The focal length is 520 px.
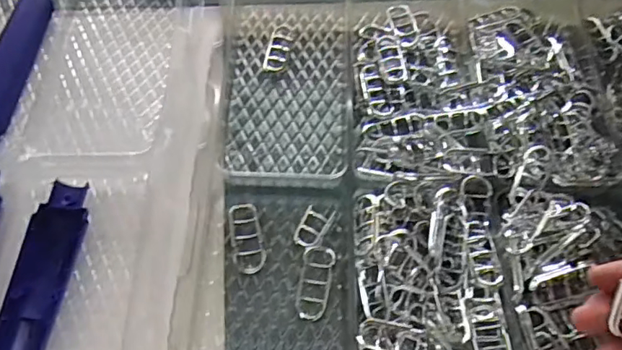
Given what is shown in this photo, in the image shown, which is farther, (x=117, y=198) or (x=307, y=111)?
(x=307, y=111)

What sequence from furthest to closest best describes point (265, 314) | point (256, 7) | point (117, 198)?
point (256, 7)
point (117, 198)
point (265, 314)

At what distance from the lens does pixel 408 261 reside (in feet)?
1.185

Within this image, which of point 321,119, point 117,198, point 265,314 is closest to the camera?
point 265,314

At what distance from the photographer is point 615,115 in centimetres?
43.4

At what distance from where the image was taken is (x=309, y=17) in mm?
497

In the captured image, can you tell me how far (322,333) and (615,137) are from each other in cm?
28.2

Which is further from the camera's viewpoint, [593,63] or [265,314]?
[593,63]

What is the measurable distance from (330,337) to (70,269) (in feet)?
0.617

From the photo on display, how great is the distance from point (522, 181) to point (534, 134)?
0.048 m

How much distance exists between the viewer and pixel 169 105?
1.390ft

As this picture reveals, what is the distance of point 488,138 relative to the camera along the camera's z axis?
407 millimetres

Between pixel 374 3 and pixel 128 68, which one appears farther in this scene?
pixel 374 3

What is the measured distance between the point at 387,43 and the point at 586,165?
191 millimetres

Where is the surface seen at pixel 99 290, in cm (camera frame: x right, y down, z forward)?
(-14.9, 8.1, 36.8)

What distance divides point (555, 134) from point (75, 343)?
0.384 metres

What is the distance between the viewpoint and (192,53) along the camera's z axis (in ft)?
1.487

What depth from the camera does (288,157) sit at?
1.392 ft

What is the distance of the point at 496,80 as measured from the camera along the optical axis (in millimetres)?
433

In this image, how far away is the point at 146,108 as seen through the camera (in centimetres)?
43.6

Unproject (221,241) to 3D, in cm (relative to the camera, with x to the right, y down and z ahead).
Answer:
(-6.6, 4.9, 38.5)

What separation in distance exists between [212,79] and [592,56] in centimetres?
33.5

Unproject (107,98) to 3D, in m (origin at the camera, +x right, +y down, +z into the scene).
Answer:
(-0.171, -0.064, 0.441)
